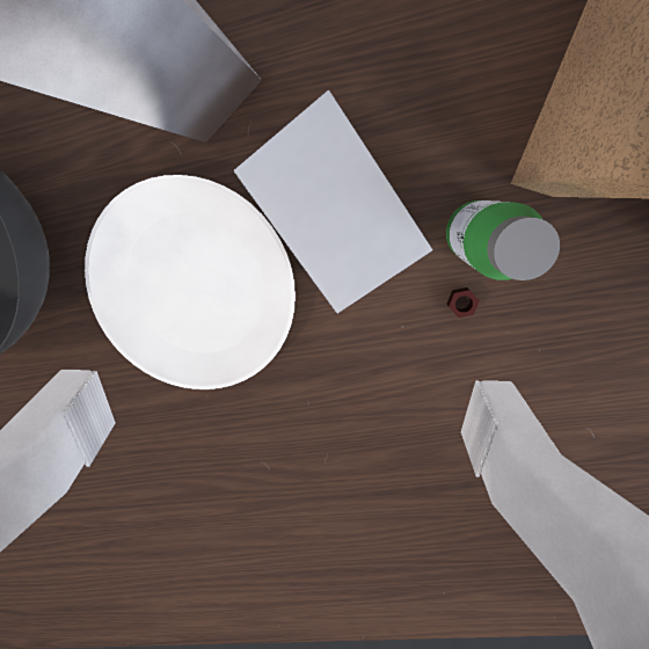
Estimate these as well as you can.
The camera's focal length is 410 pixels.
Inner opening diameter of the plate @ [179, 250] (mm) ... 160
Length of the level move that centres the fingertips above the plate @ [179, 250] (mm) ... 118
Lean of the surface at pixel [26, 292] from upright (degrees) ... 4
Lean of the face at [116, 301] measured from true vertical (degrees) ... 62
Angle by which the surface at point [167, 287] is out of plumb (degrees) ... 90
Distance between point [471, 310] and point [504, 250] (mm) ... 109
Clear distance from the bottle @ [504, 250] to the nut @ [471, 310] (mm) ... 20
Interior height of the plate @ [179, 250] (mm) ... 15
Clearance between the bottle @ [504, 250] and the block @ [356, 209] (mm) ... 18
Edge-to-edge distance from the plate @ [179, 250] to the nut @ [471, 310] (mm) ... 114
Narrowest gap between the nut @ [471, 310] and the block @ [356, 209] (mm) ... 46
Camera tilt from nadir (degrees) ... 19
